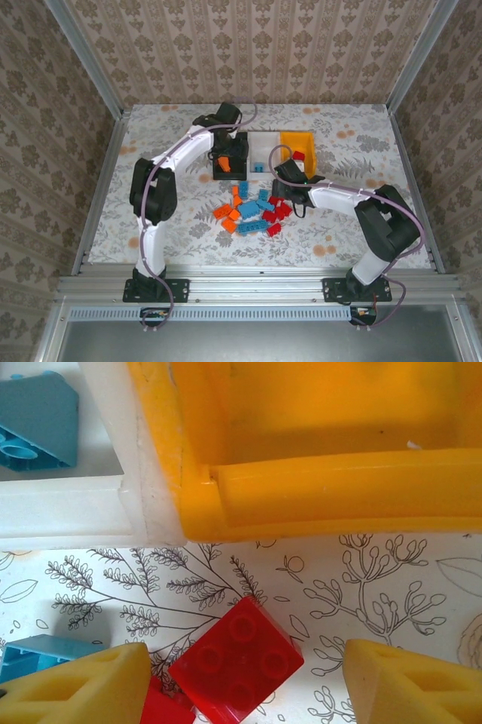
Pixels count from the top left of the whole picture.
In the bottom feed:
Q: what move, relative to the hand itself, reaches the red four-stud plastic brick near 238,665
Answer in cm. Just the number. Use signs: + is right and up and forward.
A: (-0.3, -1.2, +0.7)
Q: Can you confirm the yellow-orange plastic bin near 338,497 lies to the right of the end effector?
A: yes
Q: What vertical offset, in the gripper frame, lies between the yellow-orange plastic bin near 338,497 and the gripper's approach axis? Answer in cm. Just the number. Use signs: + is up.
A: +4.7
